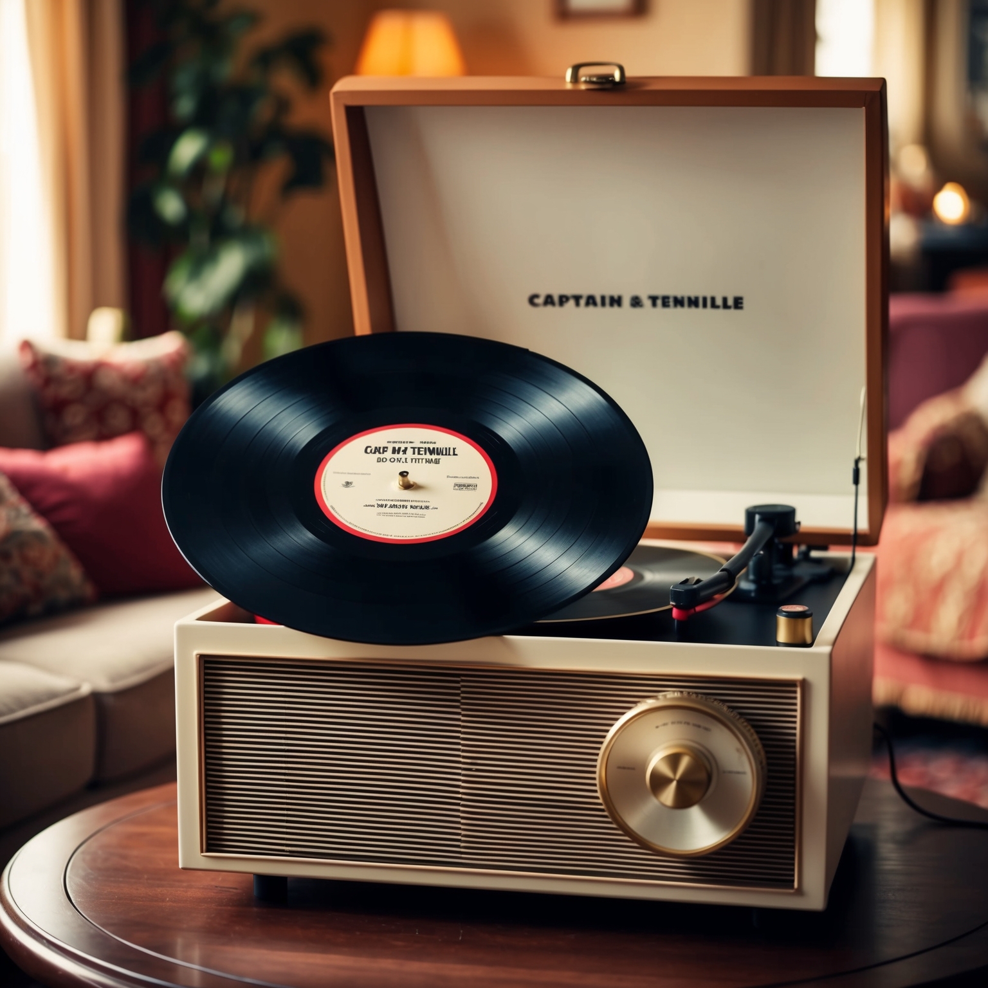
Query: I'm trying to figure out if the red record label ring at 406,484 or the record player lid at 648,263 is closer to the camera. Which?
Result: The red record label ring, I think.
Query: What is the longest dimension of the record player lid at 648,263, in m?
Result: Around 0.44m, longest side.
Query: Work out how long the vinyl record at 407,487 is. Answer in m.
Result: Probably 0.29m.
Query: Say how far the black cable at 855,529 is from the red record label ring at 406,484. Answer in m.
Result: About 0.33m, straight-line.
